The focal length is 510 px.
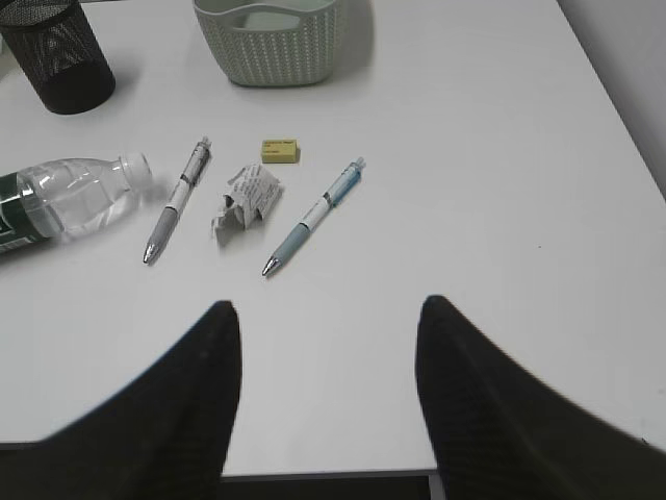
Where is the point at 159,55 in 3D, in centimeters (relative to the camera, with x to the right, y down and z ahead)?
(-20.1, -20.0, 58.9)

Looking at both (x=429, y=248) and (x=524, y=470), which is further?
(x=429, y=248)

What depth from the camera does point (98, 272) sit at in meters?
0.41

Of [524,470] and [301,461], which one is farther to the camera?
[301,461]

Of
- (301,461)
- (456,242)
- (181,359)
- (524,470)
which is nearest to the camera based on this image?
(524,470)

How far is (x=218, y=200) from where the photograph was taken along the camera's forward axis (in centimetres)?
44.9

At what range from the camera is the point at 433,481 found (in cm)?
31.2

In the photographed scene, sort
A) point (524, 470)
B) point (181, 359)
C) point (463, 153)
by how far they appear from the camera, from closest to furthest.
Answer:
point (524, 470)
point (181, 359)
point (463, 153)

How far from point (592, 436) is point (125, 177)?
418mm

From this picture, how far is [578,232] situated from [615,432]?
1.209ft

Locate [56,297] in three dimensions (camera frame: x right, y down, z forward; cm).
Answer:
(-21.5, 5.2, 39.8)

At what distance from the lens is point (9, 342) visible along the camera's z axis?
37.7 centimetres

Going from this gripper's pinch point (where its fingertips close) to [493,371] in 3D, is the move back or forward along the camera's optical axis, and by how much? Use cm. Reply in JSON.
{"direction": "back", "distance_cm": 3.5}

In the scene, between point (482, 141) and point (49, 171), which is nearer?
point (49, 171)

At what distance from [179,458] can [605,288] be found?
36.9cm

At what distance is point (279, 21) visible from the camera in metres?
0.48

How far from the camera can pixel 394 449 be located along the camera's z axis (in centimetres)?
31.5

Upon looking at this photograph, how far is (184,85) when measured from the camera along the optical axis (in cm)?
55.2

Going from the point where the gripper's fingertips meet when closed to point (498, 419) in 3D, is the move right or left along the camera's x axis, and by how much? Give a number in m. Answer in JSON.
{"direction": "right", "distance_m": 0.024}

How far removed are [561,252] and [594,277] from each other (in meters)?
0.03

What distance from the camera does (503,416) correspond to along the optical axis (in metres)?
0.07

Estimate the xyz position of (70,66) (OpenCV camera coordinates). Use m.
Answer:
(-0.259, -0.161, 0.503)

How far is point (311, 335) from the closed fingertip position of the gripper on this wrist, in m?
0.25

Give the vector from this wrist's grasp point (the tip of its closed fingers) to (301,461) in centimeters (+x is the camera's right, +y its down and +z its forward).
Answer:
(-1.9, 11.6, 19.3)

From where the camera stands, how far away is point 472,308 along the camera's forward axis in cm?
36.9

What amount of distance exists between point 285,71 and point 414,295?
0.897 feet

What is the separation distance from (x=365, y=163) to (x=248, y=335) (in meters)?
0.19
